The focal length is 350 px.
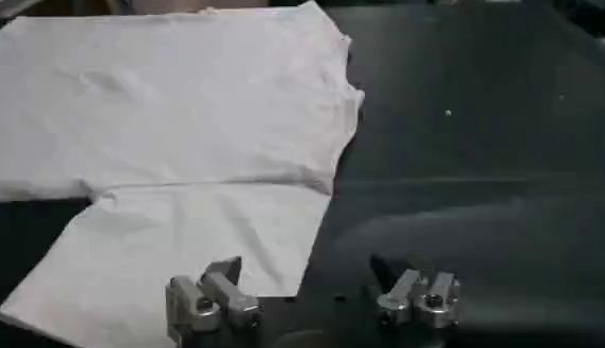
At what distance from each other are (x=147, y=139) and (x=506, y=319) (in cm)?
34.5

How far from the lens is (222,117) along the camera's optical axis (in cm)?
38.2

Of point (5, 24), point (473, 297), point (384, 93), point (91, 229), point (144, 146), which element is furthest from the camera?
point (5, 24)

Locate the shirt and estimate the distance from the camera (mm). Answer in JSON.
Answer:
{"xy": [162, 129], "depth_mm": 370}

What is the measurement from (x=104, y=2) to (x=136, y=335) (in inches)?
48.62

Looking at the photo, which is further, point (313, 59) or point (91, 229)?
point (313, 59)

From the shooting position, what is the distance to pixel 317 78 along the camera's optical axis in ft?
1.447

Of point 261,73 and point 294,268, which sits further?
point 261,73

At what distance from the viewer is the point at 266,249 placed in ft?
0.824

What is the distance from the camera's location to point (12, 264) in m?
0.251

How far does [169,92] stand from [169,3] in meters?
3.567

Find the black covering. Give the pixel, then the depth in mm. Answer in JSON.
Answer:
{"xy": [479, 140], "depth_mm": 344}

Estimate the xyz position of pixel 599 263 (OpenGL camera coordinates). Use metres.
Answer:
(0.203, -0.062, -0.240)

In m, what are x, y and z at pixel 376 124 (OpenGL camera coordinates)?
(0.077, 0.052, -0.369)

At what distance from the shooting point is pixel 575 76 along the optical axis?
431mm

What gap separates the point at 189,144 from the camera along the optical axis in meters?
0.349

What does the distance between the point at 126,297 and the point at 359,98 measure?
1.005ft

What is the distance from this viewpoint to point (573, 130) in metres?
0.352

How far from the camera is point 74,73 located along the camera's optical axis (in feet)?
1.557
